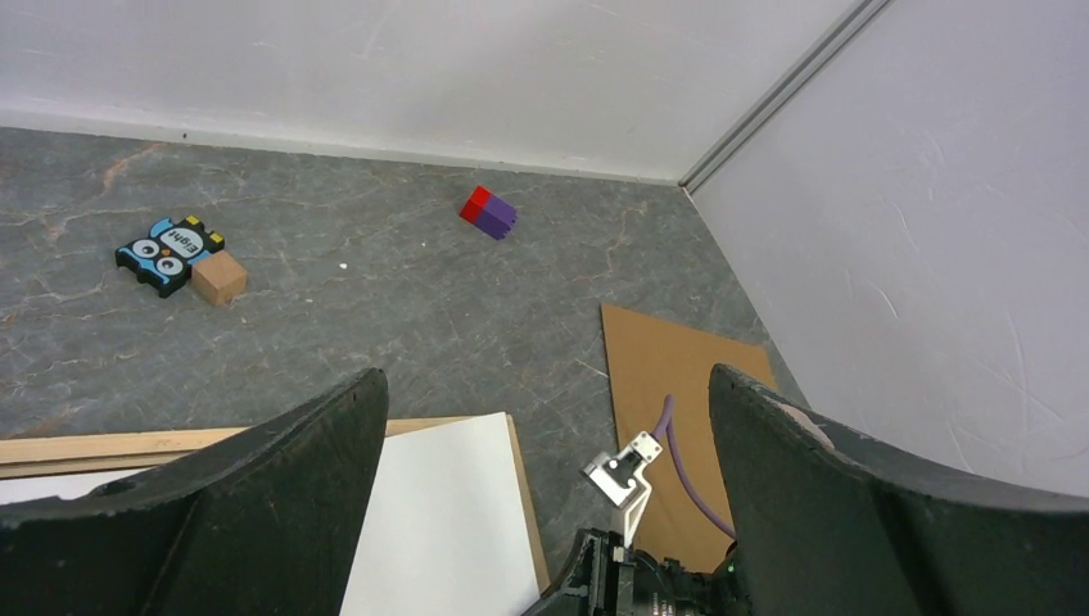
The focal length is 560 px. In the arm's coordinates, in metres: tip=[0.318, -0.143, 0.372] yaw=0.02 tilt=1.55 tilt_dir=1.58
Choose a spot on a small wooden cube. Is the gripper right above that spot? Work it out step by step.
Small wooden cube: pixel (217, 270)
Going straight down, the gripper lands at: (312, 605)
Offset right in the picture ≈ -0.141 m
Offset up in the picture ≈ 0.234 m
Picture right, in the arm's axes = (cos(yaw), sin(yaw)) = (cos(0.02), sin(0.02)) = (1.000, 0.020)
Picture up, in the arm's axes = (-sin(yaw), cos(yaw)) = (-0.020, 1.000)
Move = offset right × picture right + offset up × picture up = -0.141 × (1.000, 0.020) + 0.234 × (-0.020, 1.000) = (-0.146, 0.231) m
New position = tip + move = (0.318, -0.143) + (-0.146, 0.231) = (0.172, 0.088) m
Distance to move = √((-0.146)² + 0.231²) = 0.273 m
Lined up (within 0.02 m)? 0.273 ≥ 0.02, so no
